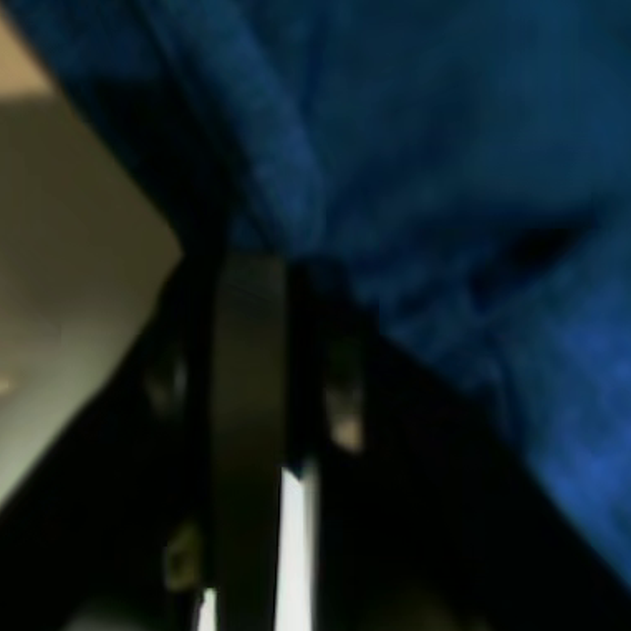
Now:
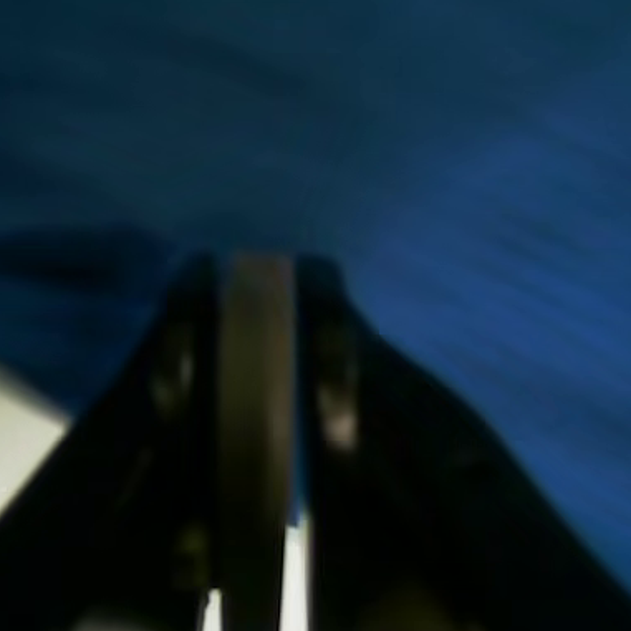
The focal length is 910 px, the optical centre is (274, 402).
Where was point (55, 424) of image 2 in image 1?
hidden
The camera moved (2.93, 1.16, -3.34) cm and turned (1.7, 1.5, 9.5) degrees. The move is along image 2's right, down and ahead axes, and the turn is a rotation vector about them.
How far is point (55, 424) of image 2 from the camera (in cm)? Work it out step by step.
In image 1: hidden, so can't triangulate
Estimated depth ≈ 16.8 cm
